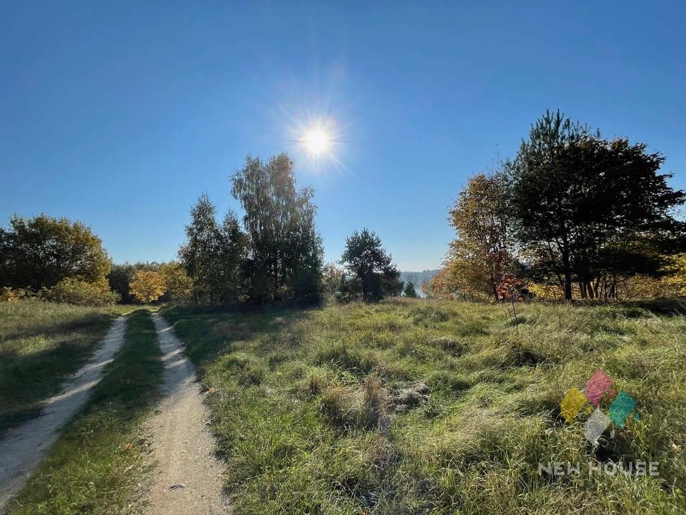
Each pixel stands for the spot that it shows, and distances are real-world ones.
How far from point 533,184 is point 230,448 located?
61.6 feet

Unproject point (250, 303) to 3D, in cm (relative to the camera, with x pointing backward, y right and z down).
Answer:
(-2600, -826, 408)

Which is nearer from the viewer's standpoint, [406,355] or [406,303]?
[406,355]

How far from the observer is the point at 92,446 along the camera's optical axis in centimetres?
486

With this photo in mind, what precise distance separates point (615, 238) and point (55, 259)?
5686 cm

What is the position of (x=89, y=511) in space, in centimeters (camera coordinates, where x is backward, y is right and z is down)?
(-346, -300, 301)

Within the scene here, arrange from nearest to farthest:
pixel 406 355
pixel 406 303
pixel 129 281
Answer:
pixel 406 355 < pixel 406 303 < pixel 129 281

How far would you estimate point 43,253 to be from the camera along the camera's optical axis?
36938 millimetres

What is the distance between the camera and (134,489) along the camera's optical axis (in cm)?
387

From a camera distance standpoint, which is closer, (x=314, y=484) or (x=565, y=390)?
(x=314, y=484)

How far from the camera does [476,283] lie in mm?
24031

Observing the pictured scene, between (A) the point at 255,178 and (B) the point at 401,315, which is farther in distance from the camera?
(A) the point at 255,178

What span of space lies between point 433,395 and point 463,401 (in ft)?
1.77

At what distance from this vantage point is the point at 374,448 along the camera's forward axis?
407 centimetres

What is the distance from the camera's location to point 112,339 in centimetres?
1527

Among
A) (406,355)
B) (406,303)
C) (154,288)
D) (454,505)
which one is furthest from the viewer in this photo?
(154,288)

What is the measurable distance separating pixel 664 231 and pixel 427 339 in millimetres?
16346

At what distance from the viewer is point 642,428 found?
3.51 meters

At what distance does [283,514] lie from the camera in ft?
10.4

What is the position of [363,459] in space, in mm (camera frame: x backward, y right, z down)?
(-3902, 273, 2689)

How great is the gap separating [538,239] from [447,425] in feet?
56.7

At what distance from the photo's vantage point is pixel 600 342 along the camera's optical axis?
22.8ft

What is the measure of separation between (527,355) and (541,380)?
1.65 meters
